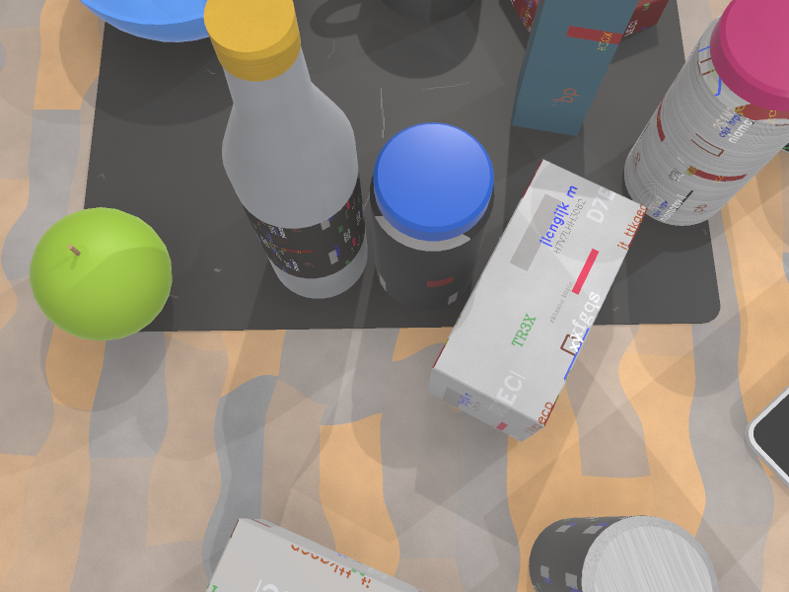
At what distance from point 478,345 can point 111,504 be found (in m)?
0.230

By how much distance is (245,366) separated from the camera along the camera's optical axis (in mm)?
452

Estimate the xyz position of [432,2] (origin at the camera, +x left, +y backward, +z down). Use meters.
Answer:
(-0.025, -0.500, -0.195)

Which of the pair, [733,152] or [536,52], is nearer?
[733,152]

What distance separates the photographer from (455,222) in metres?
0.338

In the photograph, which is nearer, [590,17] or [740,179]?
[590,17]

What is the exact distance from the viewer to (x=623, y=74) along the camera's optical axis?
506 millimetres

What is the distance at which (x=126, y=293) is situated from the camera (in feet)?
1.323

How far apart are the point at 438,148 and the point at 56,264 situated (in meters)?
0.210

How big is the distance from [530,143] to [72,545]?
36.6cm

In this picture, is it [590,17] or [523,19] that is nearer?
[590,17]

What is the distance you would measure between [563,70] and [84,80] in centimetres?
31.6

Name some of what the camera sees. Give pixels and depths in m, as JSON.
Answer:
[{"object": "box", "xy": [536, 302], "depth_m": 0.384}]

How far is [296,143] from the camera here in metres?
0.302

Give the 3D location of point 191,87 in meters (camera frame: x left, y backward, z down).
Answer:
(0.136, -0.505, -0.140)

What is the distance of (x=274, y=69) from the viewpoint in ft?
0.845

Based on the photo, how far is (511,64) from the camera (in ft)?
1.669

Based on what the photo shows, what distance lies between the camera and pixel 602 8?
0.374 m
